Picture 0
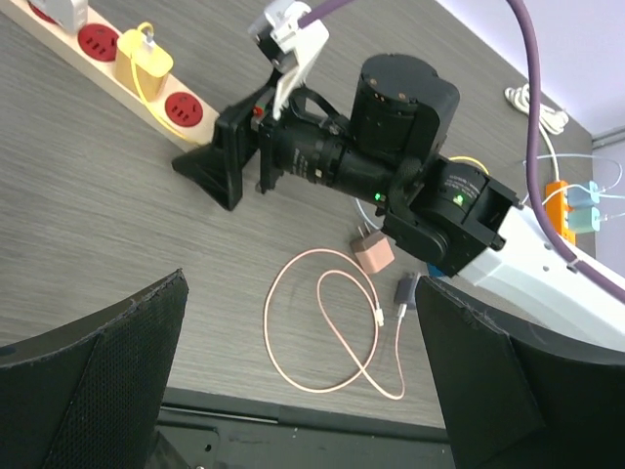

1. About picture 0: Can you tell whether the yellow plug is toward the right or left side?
left
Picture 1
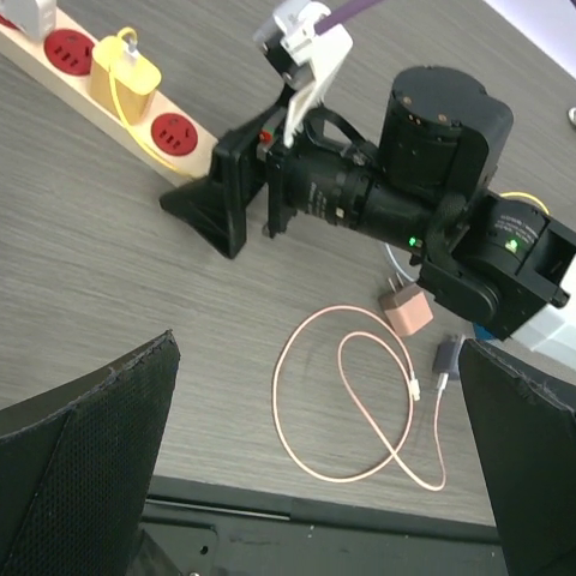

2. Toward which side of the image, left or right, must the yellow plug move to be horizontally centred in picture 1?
right
